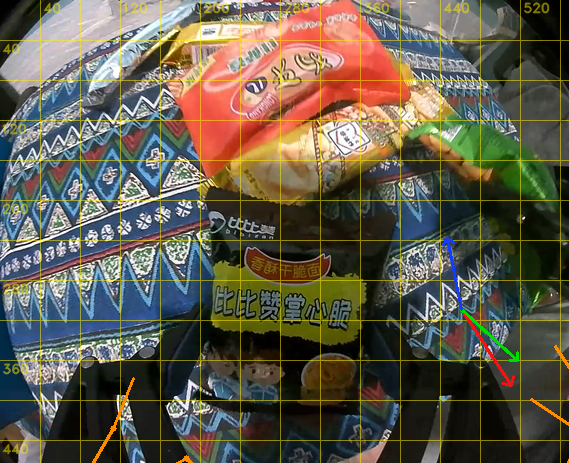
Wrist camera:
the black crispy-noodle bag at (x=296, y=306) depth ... 8.5 centimetres
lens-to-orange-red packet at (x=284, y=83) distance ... 10.5 centimetres
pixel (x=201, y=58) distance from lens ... 13.4 centimetres
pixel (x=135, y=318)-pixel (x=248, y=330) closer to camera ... pixel (x=248, y=330)
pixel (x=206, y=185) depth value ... 11.8 centimetres
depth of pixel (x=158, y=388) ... 5.3 centimetres
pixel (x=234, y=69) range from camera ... 11.5 centimetres
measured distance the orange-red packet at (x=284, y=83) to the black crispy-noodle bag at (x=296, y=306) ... 11.1 centimetres
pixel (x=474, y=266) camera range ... 14.3 centimetres
